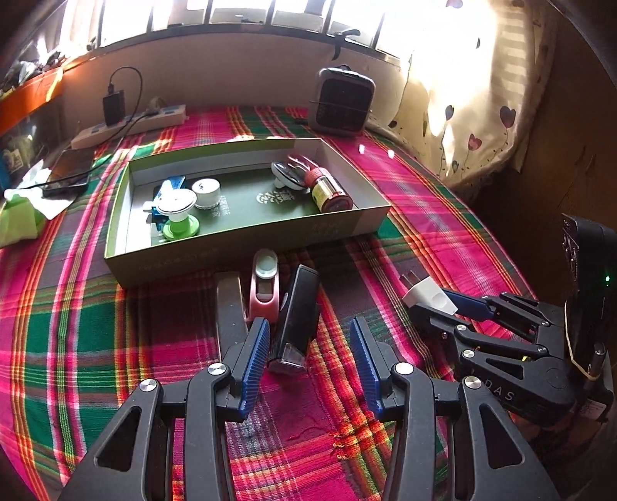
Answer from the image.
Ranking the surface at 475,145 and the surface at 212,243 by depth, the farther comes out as the surface at 475,145.
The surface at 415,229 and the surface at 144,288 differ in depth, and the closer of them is the surface at 144,288.
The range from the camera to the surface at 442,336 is 139 mm.
